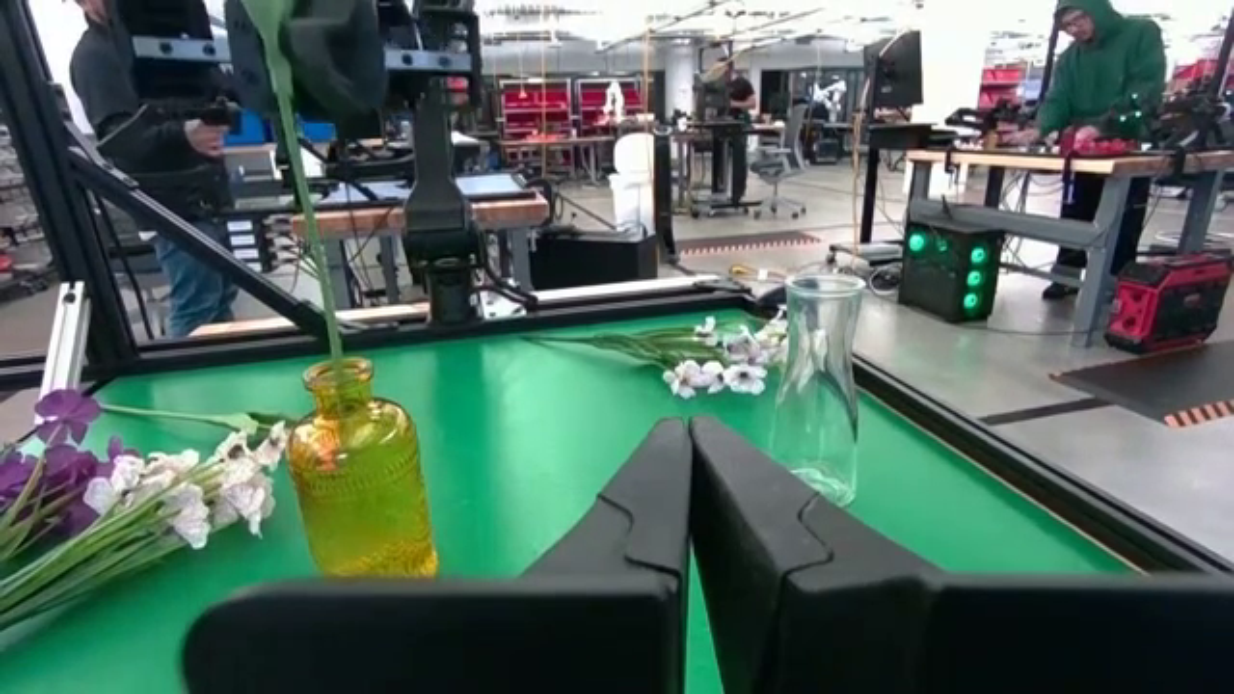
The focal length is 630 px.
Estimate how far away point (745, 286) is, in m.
0.92
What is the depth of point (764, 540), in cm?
6.5
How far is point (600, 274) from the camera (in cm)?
305.4
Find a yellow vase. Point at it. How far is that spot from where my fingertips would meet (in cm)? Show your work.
Where the fingertips would meet: pixel (675, 449), depth ≈ 10.9 cm
Yellow vase: pixel (353, 450), depth ≈ 31.9 cm
Ahead = object depth - fingertip depth = 31.9 - 10.9 = 21.0 cm
Right of the fingertips ≈ -14.5 cm
Down from the fingertips ≈ 3.7 cm
Total distance = sqrt(ahead^2 + right^2 + down^2) = sqrt(21.0^2 + (-14.5)^2 + 3.7^2) = 25.8 cm
